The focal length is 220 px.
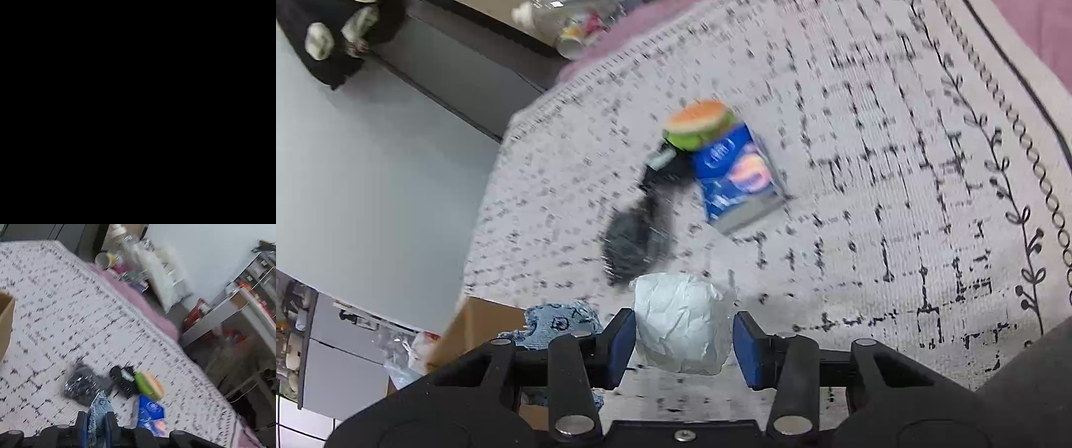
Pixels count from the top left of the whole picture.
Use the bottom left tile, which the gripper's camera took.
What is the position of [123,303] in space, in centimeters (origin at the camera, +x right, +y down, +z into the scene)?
(-3.4, -8.0, 54.6)

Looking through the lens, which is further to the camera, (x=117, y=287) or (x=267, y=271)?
(x=267, y=271)

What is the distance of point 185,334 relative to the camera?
767 millimetres

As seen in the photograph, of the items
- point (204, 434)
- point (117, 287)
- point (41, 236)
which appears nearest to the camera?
point (204, 434)

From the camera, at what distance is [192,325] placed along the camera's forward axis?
787 millimetres

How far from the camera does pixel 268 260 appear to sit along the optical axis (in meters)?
0.71

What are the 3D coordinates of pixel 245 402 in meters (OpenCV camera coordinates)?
(0.540, 0.300, 0.967)

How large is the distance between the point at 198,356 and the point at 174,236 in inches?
21.84

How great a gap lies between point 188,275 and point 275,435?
2.825ft

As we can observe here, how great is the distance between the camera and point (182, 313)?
936 millimetres

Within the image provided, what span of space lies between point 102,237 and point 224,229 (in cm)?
54.3

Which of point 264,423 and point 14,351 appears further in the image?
point 264,423

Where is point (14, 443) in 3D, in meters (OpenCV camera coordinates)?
(-0.048, 0.042, 0.070)

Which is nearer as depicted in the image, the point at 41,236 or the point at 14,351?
the point at 14,351

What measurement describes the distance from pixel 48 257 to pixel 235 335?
28.96 inches

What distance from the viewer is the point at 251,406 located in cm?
98.2

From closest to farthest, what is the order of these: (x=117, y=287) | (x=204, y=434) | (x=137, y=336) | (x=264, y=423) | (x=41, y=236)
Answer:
(x=204, y=434) → (x=137, y=336) → (x=117, y=287) → (x=264, y=423) → (x=41, y=236)

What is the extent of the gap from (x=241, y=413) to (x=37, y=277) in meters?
0.97

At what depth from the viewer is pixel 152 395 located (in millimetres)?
342

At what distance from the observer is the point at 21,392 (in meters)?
0.23

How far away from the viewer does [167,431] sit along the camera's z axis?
33.5cm

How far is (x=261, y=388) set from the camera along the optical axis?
31.53 inches

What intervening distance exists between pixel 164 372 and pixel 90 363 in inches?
6.84
